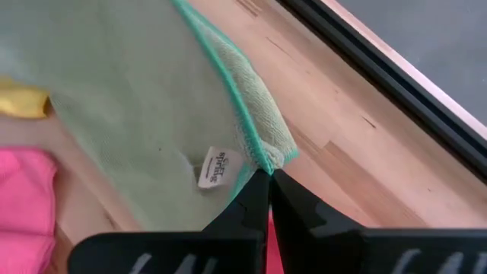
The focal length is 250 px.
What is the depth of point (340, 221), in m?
0.061
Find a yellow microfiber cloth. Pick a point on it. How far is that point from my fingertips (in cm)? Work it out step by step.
Where the fingertips would meet: at (271, 180), depth ~ 10.9 cm
Yellow microfiber cloth: at (23, 98), depth ~ 25.0 cm
Forward = object depth - fingertip depth = 25.0 - 10.9 = 14.1 cm
Right of the fingertips ~ -24.1 cm
Down from the fingertips ~ -5.9 cm
Total distance = sqrt(forward**2 + right**2 + down**2) = sqrt(14.1**2 + (-24.1)**2 + (-5.9)**2) = 28.5 cm
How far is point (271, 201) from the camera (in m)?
0.089
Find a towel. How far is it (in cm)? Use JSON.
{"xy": [27, 167], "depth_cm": 23.8}
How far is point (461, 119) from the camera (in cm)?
23.8
